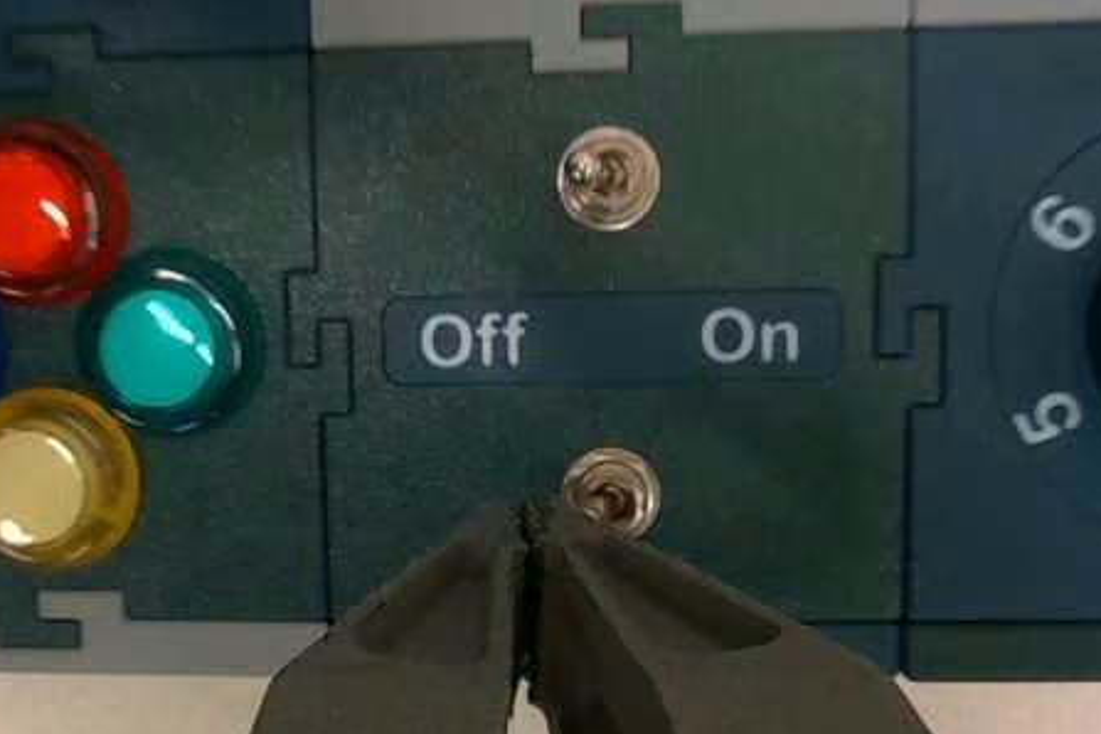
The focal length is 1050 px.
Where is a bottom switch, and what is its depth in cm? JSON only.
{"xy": [612, 488], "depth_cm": 17.7}
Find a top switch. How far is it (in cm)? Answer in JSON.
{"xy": [602, 181], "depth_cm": 17.4}
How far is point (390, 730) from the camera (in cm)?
7.6
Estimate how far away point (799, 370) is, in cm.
17.4
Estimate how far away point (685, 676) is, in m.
0.08
